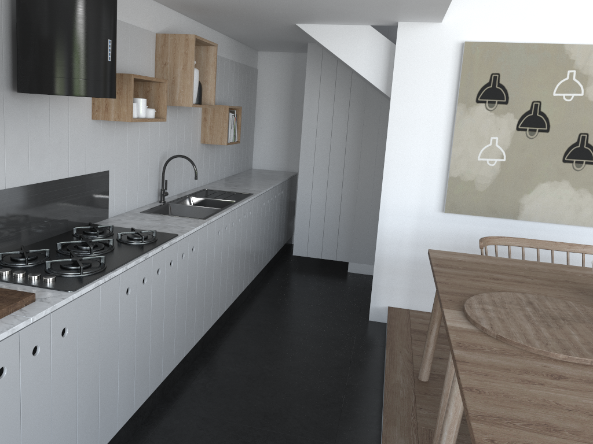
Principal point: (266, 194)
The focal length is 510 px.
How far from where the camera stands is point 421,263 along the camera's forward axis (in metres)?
3.91

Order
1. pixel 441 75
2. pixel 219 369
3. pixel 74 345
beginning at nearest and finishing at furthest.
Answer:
pixel 74 345, pixel 219 369, pixel 441 75

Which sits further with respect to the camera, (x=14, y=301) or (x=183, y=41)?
(x=183, y=41)

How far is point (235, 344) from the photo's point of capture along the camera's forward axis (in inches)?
139

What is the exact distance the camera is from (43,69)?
2.09m

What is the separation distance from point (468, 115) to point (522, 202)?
28.4 inches

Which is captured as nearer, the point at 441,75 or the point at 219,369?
the point at 219,369

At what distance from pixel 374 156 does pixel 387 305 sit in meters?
1.63

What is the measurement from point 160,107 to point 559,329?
245 cm

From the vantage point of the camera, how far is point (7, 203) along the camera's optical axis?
2.30 meters

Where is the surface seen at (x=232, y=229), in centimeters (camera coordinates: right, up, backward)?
(-25, -25, -376)

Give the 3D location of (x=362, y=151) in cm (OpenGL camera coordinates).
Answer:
(95, 43, -508)

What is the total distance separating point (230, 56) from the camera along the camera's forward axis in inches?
202

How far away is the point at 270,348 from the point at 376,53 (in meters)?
2.33

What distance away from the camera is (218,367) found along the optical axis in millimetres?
3189

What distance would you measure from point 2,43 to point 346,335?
2.89 meters

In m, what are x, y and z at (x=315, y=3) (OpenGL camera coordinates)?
(0.30, 1.22, -3.26)

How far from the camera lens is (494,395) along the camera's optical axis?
1.36 metres

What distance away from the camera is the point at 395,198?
3888mm

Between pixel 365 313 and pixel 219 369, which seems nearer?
pixel 219 369

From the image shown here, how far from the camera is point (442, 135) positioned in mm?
3743

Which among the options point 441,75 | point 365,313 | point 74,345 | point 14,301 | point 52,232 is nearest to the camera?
point 14,301

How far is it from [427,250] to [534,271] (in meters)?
1.35
